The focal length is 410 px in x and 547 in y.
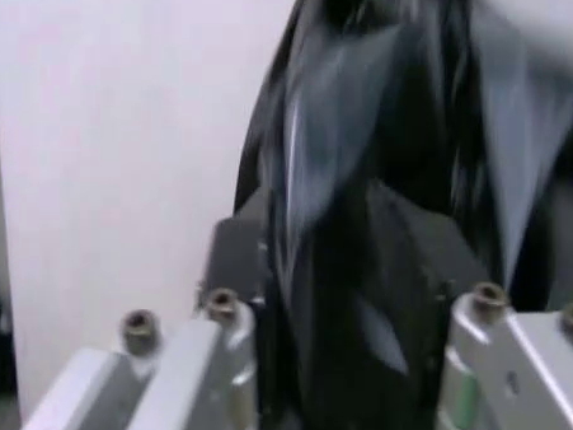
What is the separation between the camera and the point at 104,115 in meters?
0.608

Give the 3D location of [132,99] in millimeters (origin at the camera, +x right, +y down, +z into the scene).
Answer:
(-217, -122, 578)

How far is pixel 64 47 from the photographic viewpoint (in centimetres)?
63.5

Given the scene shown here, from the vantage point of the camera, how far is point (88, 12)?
601 mm

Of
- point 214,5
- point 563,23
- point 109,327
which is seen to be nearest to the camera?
point 563,23

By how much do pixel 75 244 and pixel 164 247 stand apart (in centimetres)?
20.1

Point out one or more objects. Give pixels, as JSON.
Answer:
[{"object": "garbage bag", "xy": [366, 272]}]

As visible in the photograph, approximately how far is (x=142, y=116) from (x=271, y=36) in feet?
0.712

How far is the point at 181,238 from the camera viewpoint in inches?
22.23

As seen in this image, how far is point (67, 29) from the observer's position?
24.61 inches

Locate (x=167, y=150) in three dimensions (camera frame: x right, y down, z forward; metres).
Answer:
(-0.163, -0.065, 0.558)

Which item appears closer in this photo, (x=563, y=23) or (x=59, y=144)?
(x=563, y=23)

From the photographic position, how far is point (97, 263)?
65.5 cm

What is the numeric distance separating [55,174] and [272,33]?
44.2cm

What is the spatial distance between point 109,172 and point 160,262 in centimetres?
13.5

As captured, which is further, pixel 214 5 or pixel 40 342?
pixel 40 342

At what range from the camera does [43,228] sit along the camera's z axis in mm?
714

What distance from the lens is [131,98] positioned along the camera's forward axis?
1.899 feet
